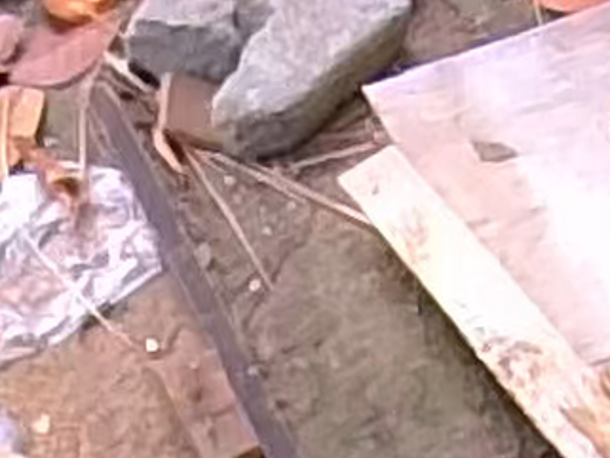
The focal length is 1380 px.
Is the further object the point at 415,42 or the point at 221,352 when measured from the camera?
the point at 415,42

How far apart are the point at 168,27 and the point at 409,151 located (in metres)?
0.217

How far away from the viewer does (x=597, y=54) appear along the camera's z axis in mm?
1062

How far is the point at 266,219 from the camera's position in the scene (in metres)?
1.074

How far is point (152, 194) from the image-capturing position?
41.90 inches

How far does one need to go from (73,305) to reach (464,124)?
1.062 feet

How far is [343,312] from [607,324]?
0.201m

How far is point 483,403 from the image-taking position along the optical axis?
0.996 metres

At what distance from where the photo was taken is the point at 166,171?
1.077 metres

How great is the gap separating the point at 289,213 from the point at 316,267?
0.167 ft

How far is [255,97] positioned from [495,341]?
26.3 centimetres

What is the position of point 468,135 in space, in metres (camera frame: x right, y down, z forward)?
(0.123, -0.070, 1.032)

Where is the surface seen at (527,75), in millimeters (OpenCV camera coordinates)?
(172, -119, 1062)

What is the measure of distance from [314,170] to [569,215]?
212mm

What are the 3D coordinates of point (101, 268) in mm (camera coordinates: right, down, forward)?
(-154, 30, 1047)

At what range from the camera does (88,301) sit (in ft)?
3.400

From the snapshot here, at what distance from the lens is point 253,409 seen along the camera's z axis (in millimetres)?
949

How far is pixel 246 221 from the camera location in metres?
1.070

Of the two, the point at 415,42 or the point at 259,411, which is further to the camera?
the point at 415,42

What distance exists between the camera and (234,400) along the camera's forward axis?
939 mm
